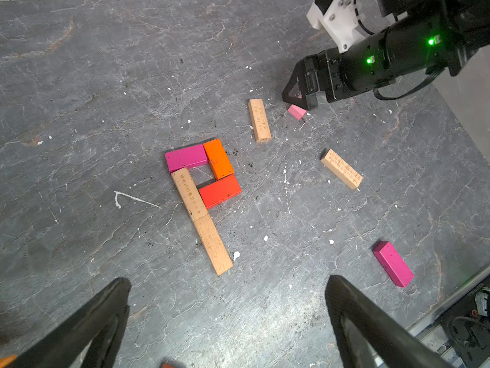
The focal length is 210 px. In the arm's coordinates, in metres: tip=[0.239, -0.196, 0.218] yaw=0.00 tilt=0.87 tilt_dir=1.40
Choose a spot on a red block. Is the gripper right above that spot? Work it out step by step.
Red block: at (220, 190)
Going straight down, the gripper lands at: (201, 274)
Error right in the picture ≈ 0.023 m
Error up in the picture ≈ 0.108 m
Picture right, in the arm's axes = (cos(yaw), sin(yaw)) = (cos(0.00), sin(0.00)) = (1.000, 0.000)
Picture up, in the arm's axes = (-sin(yaw), cos(yaw)) = (0.000, 1.000)
Move = error right · picture right + error up · picture up = 0.023 · (1.000, 0.000) + 0.108 · (0.000, 1.000) = (0.023, 0.108) m
Target = tip + move = (0.239, -0.196) + (0.023, 0.108) = (0.262, -0.088) m
Length of the move = √(0.023² + 0.108²) = 0.110 m
Lined up (within 0.02 m)? 0.110 ≥ 0.02, so no
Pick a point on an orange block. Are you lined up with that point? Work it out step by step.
Orange block: at (222, 169)
Going straight down, the gripper lands at: (201, 274)
Error right in the picture ≈ 0.025 m
Error up in the picture ≈ 0.141 m
Picture right, in the arm's axes = (cos(yaw), sin(yaw)) = (cos(0.00), sin(0.00)) = (1.000, 0.000)
Picture up, in the arm's axes = (-sin(yaw), cos(yaw)) = (0.000, 1.000)
Move = error right · picture right + error up · picture up = 0.025 · (1.000, 0.000) + 0.141 · (0.000, 1.000) = (0.025, 0.141) m
Target = tip + move = (0.239, -0.196) + (0.025, 0.141) = (0.264, -0.055) m
Length of the move = √(0.025² + 0.141²) = 0.143 m
Lined up (within 0.02 m)? 0.143 ≥ 0.02, so no
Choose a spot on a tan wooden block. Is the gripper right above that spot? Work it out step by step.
Tan wooden block: at (332, 160)
Going straight down, the gripper lands at: (201, 274)
Error right in the picture ≈ 0.225 m
Error up in the picture ≈ 0.172 m
Picture right, in the arm's axes = (cos(yaw), sin(yaw)) = (cos(0.00), sin(0.00)) = (1.000, 0.000)
Picture up, in the arm's axes = (-sin(yaw), cos(yaw)) = (0.000, 1.000)
Move = error right · picture right + error up · picture up = 0.225 · (1.000, 0.000) + 0.172 · (0.000, 1.000) = (0.225, 0.172) m
Target = tip + move = (0.239, -0.196) + (0.225, 0.172) = (0.464, -0.024) m
Length of the move = √(0.225² + 0.172²) = 0.283 m
Lined up (within 0.02 m)? 0.283 ≥ 0.02, so no
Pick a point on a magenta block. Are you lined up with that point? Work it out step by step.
Magenta block: at (387, 256)
Going straight down, the gripper lands at: (201, 274)
Error right in the picture ≈ 0.296 m
Error up in the picture ≈ 0.021 m
Picture right, in the arm's axes = (cos(yaw), sin(yaw)) = (cos(0.00), sin(0.00)) = (1.000, 0.000)
Picture up, in the arm's axes = (-sin(yaw), cos(yaw)) = (0.000, 1.000)
Move = error right · picture right + error up · picture up = 0.296 · (1.000, 0.000) + 0.021 · (0.000, 1.000) = (0.296, 0.021) m
Target = tip + move = (0.239, -0.196) + (0.296, 0.021) = (0.535, -0.175) m
Length of the move = √(0.296² + 0.021²) = 0.297 m
Lined up (within 0.02 m)? 0.297 ≥ 0.02, so no
